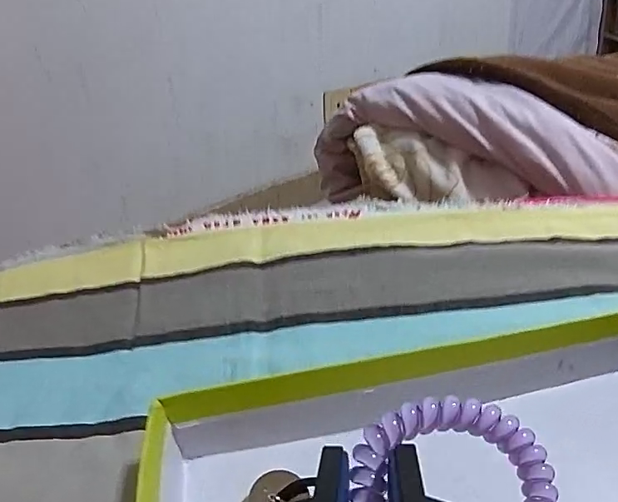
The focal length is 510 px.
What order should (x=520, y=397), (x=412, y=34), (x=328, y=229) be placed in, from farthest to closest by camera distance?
(x=412, y=34) → (x=328, y=229) → (x=520, y=397)

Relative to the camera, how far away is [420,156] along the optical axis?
555 mm

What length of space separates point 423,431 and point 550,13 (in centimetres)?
205.5

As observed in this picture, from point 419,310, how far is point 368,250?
2.20 inches

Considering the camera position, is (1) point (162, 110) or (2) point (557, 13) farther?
(2) point (557, 13)

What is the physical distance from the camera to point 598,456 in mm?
157

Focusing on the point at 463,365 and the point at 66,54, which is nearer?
the point at 463,365

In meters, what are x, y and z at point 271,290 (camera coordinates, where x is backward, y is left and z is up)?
(-0.261, 0.019, -0.020)

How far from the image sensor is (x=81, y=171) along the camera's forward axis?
3.434 ft

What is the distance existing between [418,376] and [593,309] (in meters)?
0.118

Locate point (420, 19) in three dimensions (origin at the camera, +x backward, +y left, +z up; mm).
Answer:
(-1376, -306, 691)

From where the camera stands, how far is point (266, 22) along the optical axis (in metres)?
1.138

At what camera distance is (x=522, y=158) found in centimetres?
48.1

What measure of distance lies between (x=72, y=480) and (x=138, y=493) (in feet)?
0.205

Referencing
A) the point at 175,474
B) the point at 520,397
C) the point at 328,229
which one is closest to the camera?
the point at 175,474

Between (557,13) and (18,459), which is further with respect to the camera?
(557,13)

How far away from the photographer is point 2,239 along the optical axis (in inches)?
38.98

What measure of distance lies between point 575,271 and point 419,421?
185 mm

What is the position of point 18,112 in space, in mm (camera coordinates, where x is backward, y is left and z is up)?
(-914, 602, 304)

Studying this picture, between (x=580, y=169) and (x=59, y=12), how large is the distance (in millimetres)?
974

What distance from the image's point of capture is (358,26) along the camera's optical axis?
127.9 cm

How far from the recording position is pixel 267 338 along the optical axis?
23.1 centimetres

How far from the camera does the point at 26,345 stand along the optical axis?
0.791ft
